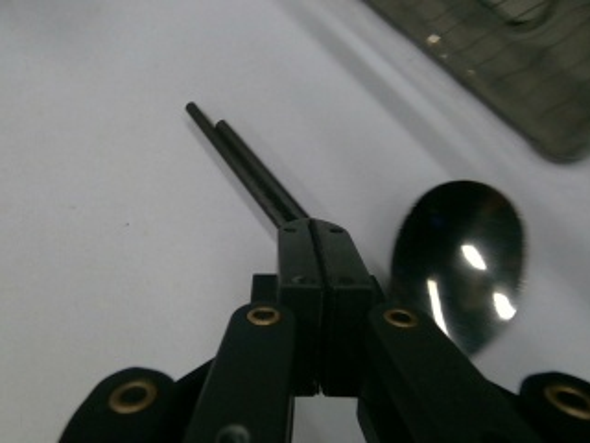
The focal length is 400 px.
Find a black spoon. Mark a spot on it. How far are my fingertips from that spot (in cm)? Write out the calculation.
Where the fingertips would meet: at (300, 245), depth ≈ 11.2 cm
Black spoon: at (460, 257), depth ≈ 10.8 cm
Forward = object depth − fingertip depth = 10.8 − 11.2 = -0.4 cm
Right of the fingertips ≈ 4.3 cm
Down from the fingertips ≈ 0.3 cm
Straight-line distance = √(forward² + right² + down²) = √((-0.4)² + 4.3² + 0.3²) = 4.3 cm
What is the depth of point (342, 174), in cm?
13.8
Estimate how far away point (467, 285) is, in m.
0.11
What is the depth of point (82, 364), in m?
0.12
